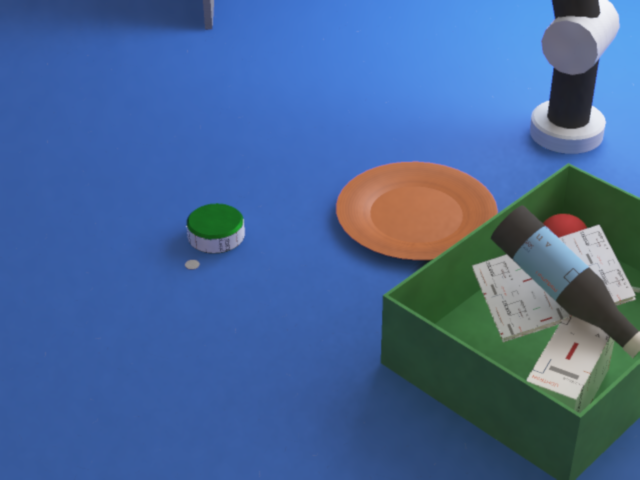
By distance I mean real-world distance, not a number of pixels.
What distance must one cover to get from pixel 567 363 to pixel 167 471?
1.650 ft

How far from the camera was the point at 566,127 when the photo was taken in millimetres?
1971

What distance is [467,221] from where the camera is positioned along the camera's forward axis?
183.0 cm

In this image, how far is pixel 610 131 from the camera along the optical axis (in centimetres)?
202.8

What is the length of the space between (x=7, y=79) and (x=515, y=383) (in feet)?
3.87

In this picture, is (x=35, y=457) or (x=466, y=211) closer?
(x=35, y=457)

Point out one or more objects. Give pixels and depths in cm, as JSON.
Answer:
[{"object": "bottle", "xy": [563, 276], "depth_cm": 149.9}]

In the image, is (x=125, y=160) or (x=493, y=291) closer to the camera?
(x=493, y=291)

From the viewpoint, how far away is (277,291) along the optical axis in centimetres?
171.8

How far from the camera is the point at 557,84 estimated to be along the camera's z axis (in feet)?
6.36

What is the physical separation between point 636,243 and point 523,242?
282 millimetres

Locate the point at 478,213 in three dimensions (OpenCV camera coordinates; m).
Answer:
(0.240, -0.040, 1.838)

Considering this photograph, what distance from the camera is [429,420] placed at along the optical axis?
1.52m

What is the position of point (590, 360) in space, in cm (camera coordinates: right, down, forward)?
(33.1, 14.7, 148.2)

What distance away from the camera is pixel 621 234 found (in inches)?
68.32

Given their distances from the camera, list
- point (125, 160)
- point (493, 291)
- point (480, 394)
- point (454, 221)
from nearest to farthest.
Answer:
1. point (480, 394)
2. point (493, 291)
3. point (454, 221)
4. point (125, 160)

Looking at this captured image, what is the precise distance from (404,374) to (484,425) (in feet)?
0.43

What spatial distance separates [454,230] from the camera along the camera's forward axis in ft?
5.96
